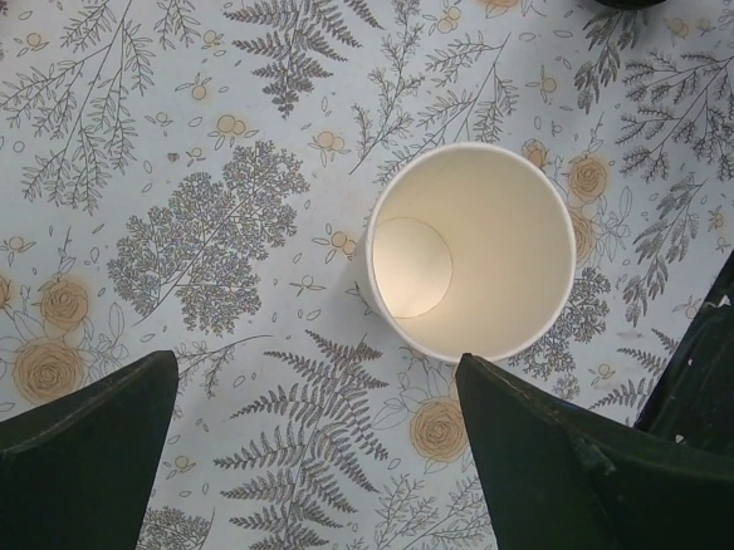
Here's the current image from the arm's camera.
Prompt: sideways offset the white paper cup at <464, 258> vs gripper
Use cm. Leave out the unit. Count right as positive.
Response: 8.5

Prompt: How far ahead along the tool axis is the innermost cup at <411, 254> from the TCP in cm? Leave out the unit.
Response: 13.7

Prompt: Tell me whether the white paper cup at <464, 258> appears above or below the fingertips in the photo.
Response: above

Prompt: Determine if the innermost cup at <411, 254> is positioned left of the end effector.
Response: no

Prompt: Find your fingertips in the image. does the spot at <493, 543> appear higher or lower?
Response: lower

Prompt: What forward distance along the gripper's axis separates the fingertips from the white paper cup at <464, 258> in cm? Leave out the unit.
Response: 12.8

